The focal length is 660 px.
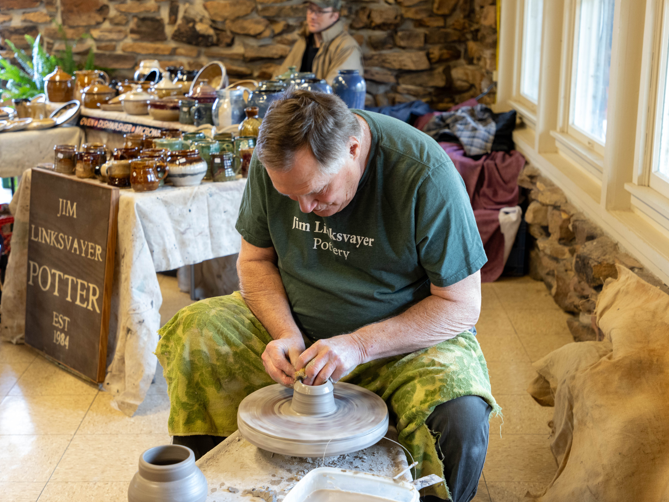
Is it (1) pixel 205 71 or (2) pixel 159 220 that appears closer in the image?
(2) pixel 159 220

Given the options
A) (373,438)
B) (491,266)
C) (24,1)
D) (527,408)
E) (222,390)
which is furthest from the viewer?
(24,1)

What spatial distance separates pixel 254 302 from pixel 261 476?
0.53 metres

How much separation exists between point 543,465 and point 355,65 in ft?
11.3

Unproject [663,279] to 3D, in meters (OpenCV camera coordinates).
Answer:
(0.97, 0.08, 1.95)

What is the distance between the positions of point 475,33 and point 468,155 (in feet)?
5.22

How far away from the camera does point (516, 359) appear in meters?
2.74

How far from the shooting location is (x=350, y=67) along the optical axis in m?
4.74

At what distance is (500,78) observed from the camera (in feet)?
14.9

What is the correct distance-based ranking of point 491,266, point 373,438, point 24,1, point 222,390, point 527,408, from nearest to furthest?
point 373,438 → point 222,390 → point 527,408 → point 491,266 → point 24,1

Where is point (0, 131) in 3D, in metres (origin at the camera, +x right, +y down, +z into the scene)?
(-1.82, -0.65, 3.57)

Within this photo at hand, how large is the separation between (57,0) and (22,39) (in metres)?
0.49

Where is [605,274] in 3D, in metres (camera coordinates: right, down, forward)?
(1.00, 0.09, 2.43)

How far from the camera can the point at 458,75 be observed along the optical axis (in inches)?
206

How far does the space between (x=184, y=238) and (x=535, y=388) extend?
1.38m

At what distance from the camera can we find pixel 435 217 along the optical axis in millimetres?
1499

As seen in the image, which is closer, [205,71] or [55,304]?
[55,304]

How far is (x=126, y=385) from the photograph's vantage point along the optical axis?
2.38m

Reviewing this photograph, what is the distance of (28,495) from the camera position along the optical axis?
1.93 metres

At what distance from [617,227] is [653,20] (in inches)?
27.7

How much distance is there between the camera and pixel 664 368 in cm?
164

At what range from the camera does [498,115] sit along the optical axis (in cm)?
416

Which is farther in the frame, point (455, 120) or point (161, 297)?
point (455, 120)
